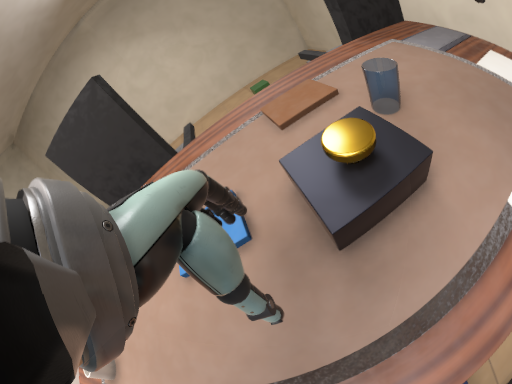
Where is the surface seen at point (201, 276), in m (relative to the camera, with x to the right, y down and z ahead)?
(-0.026, 0.041, 0.087)

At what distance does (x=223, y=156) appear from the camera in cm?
51.1

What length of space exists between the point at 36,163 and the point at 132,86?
299.9cm

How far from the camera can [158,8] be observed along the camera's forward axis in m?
1.819

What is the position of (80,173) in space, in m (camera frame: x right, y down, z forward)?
(-0.898, -0.095, 0.721)

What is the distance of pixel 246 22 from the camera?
7.915ft

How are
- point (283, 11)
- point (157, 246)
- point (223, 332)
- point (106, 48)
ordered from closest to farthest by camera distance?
1. point (157, 246)
2. point (223, 332)
3. point (106, 48)
4. point (283, 11)

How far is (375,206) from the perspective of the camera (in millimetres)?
189

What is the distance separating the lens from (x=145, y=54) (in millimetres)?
2260

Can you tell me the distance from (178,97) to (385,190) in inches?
138.94

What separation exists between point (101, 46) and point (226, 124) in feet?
11.131

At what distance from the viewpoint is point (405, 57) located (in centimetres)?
37.1

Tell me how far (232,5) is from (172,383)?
3.880 m

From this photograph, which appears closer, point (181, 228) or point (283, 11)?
point (181, 228)

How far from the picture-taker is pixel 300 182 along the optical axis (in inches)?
9.93

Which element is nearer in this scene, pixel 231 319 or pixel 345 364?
pixel 345 364

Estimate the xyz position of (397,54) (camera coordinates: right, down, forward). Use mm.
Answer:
(446, -433, 397)

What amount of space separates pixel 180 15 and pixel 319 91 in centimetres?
325.4

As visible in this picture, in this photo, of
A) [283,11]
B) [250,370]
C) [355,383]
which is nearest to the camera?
[355,383]

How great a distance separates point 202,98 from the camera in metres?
3.102

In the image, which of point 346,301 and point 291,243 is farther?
point 291,243

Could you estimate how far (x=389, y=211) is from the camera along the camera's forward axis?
21.5cm

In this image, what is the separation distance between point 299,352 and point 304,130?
1.318 ft
